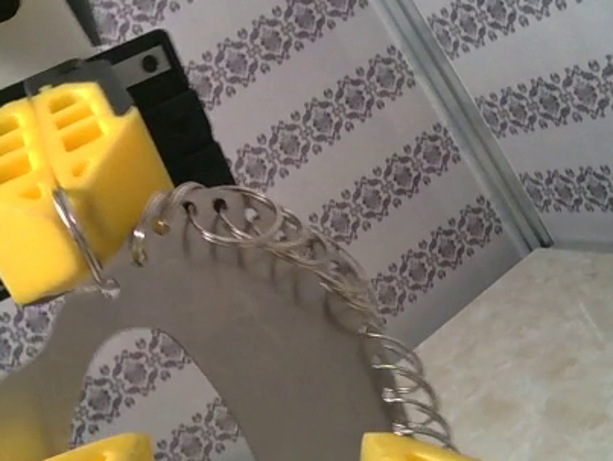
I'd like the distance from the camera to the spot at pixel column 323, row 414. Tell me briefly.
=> Roughly 0.157 metres from the viewpoint.
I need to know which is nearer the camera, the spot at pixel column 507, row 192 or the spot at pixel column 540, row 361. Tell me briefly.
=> That would be the spot at pixel column 540, row 361.
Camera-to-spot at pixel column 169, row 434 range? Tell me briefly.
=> Roughly 0.815 metres from the viewpoint.
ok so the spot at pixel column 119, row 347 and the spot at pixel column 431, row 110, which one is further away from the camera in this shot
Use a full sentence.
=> The spot at pixel column 431, row 110 is the more distant one.
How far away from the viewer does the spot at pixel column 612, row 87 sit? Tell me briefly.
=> Estimated at 0.694 metres.
